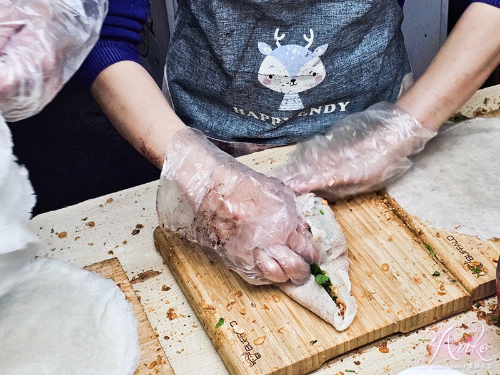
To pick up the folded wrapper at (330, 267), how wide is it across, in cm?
My estimate is 7.3 centimeters.
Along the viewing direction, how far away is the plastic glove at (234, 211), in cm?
The depth is 80.8 centimeters.
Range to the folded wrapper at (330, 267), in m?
It's about 0.823 meters away.
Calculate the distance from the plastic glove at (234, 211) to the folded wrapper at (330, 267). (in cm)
They're about 11.0 centimeters apart.
